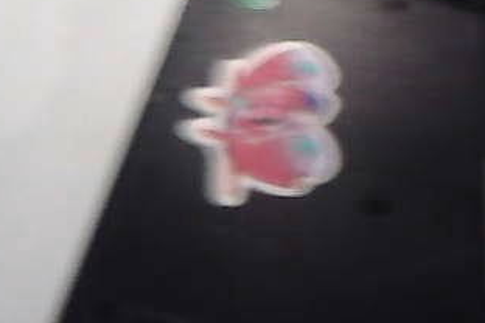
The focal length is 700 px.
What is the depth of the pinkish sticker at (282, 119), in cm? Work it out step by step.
Actual span ~ 3.7 cm
Opposite edges: (180, 136), (338, 111)
Apparent span = sqrt((338 - 180)**2 + (136 - 111)**2) = 160 px
Depth = focal length * actual span / apparent span = 700 * 3.7 / 160 = 16.2 cm
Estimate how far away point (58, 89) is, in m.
0.191
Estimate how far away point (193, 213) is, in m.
0.140
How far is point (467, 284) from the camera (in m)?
0.138
